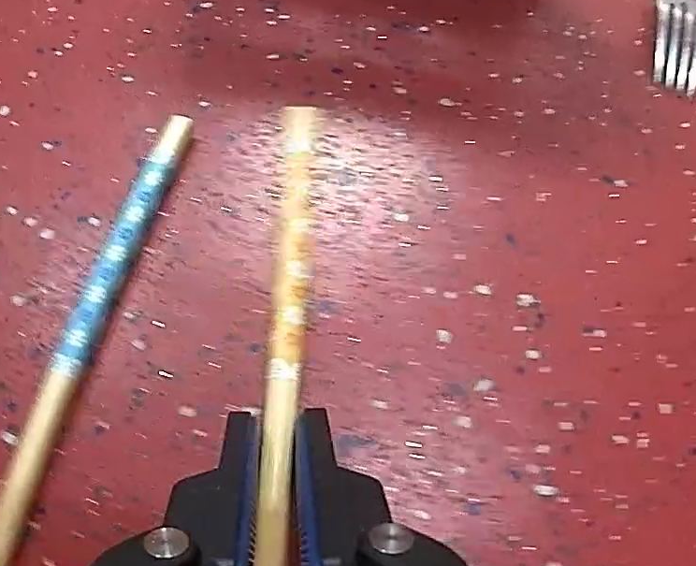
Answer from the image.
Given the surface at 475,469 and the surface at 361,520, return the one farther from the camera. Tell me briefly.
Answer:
Probably the surface at 475,469.
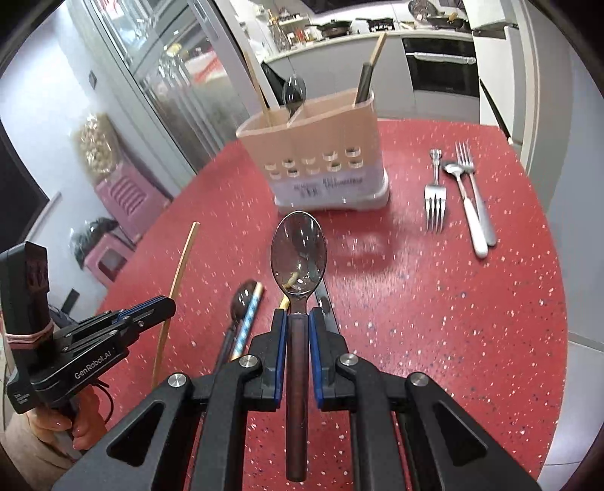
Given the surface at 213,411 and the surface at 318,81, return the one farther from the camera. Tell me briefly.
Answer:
Probably the surface at 318,81.
